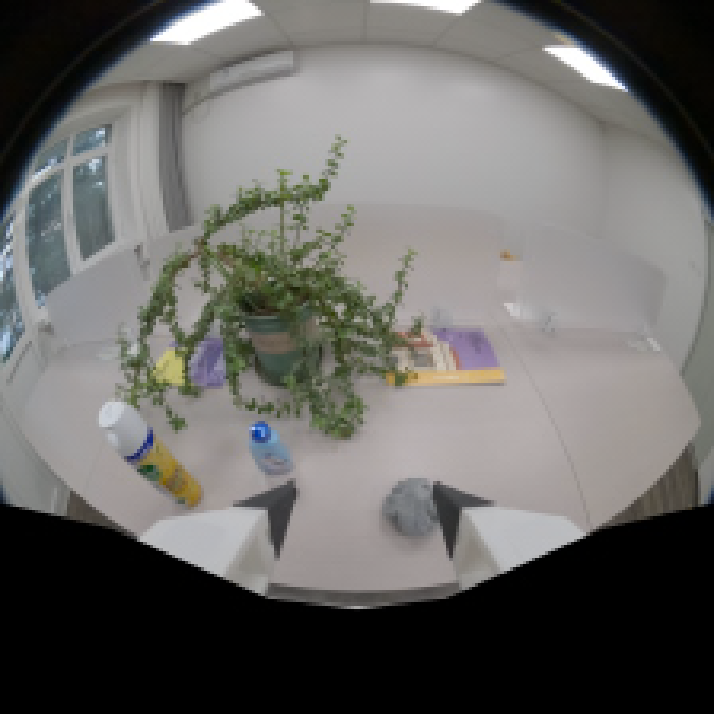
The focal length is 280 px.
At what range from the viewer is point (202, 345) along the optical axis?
674 mm

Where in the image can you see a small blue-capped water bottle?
(269, 451)

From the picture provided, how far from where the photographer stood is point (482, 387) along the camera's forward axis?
0.54m

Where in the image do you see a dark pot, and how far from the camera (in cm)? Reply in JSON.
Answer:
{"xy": [275, 342], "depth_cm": 47.9}

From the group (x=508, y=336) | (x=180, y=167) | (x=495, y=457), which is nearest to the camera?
(x=495, y=457)

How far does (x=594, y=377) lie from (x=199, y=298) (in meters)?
1.09

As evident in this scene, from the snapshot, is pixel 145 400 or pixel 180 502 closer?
pixel 180 502

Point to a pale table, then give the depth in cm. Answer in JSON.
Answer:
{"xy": [559, 431], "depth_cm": 42.7}

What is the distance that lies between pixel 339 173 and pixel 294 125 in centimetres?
54.9

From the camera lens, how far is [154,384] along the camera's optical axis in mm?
428

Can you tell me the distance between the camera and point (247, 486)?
38.7 cm

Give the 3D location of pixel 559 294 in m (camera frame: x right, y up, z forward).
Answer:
(0.591, 0.188, 0.639)

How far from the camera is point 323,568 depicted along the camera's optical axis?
290mm

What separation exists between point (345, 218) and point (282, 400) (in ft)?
1.25

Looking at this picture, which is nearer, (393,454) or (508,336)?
(393,454)

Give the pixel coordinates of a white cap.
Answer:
(122, 425)

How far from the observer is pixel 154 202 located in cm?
144.9

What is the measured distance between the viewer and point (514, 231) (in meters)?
1.92

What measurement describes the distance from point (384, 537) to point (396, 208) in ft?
1.92

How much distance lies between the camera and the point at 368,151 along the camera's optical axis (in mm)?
1605

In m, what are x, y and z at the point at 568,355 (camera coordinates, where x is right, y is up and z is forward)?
(0.580, 0.010, 0.599)

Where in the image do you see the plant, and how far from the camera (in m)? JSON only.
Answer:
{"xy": [275, 304], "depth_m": 0.416}
